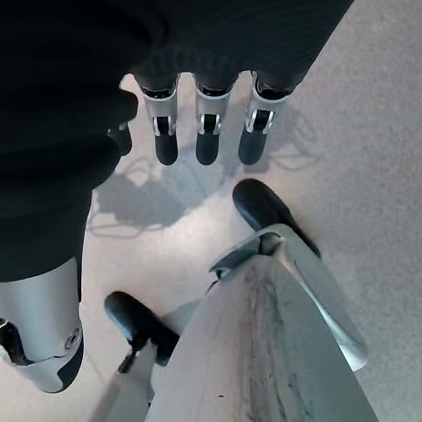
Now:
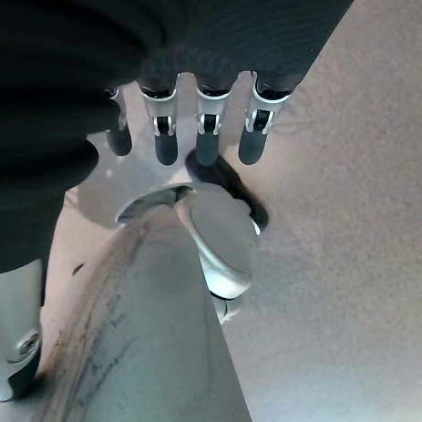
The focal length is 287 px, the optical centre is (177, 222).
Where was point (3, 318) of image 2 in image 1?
on the gripper
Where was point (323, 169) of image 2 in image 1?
[381, 208]
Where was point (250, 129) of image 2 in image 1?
on the gripper
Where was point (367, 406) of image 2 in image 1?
out of view
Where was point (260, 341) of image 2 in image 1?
hidden
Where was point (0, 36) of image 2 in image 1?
on the gripper
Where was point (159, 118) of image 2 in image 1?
on the gripper
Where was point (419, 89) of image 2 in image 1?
out of view
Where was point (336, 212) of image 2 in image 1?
[395, 254]
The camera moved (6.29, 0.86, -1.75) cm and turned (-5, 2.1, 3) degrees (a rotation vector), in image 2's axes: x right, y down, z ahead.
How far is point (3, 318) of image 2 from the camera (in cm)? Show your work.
In image 1: it moves with the camera, so can't triangulate
Depth by eye ≈ 6.9 cm
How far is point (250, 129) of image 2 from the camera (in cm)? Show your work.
In image 1: it moves with the camera, so can't triangulate
Depth by eye ≈ 18.9 cm
